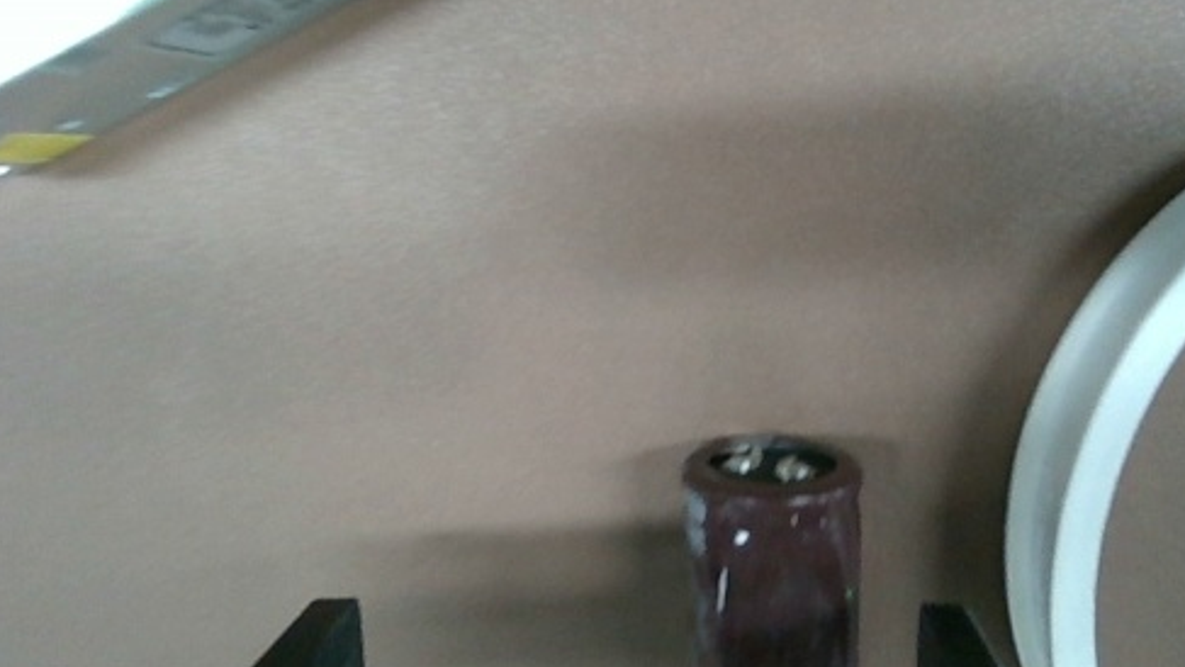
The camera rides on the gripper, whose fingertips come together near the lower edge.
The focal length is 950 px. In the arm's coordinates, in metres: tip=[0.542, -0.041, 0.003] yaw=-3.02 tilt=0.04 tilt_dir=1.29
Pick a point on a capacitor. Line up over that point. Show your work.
Capacitor: pixel (772, 641)
Where the gripper would land: (644, 625)
Gap right in the image ≈ 0.022 m
Gap up in the image ≈ 0.009 m
Image right, in the arm's axes = (cos(yaw), sin(yaw)) = (cos(-3.02), sin(-3.02)) = (-0.993, -0.121)
Image up, in the arm's axes = (-sin(yaw), cos(yaw)) = (0.121, -0.993)
Move = gap right × image right + gap up × image up = 0.022 × (-0.993, -0.121) + 0.009 × (0.121, -0.993) = (-0.021, -0.012) m
New position = tip + move = (0.542, -0.041) + (-0.021, -0.012) = (0.521, -0.053) m
Length of the move = √((-0.021)² + (-0.012)²) = 0.024 m
Lined up before moving (within 0.02 m)? 0.024 ≥ 0.02, so no
